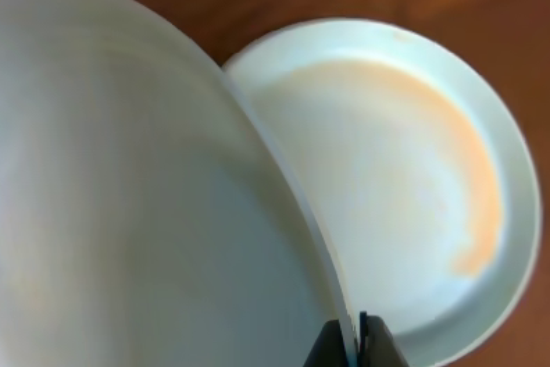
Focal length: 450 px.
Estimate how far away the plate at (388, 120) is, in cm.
24.1
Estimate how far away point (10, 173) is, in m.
0.16
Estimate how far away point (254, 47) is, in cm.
24.1
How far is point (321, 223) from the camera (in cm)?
23.1
